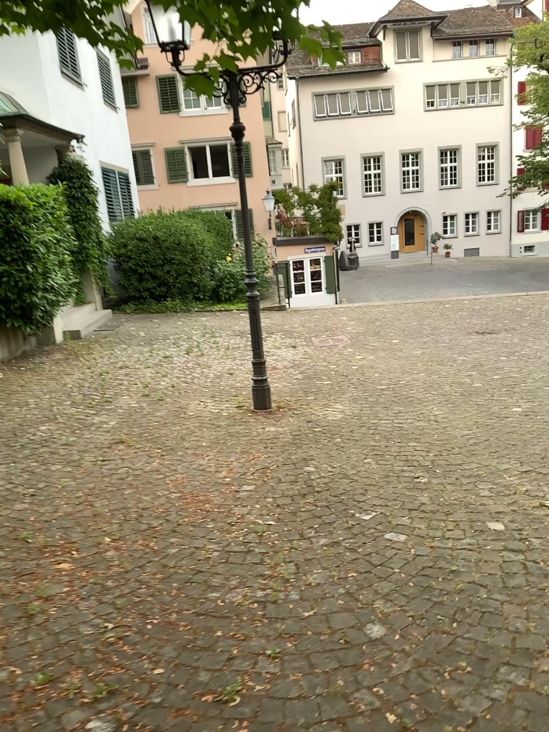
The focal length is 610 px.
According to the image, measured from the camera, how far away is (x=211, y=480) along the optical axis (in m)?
4.09

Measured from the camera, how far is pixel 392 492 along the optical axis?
3.72 m

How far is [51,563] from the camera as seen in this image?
10.2 feet

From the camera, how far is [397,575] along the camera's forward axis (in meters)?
2.77

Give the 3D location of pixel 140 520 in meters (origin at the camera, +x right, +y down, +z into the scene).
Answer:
(-0.79, 0.91, 3.54)

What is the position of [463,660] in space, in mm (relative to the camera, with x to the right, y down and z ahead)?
(673, 1065, 2188)

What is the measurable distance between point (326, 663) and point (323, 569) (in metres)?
0.66

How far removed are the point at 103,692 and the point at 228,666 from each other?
0.45 m

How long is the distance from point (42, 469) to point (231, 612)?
2475mm

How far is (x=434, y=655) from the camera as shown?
2.23 metres

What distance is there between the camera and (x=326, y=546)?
3090mm

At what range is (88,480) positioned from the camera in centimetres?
422

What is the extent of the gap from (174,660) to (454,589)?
1.21m

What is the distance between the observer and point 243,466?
4.32 metres

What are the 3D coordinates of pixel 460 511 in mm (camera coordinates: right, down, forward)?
(1024, 820, 3379)

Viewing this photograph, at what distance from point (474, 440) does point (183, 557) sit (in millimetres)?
2495

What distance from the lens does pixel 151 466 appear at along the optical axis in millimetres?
4422
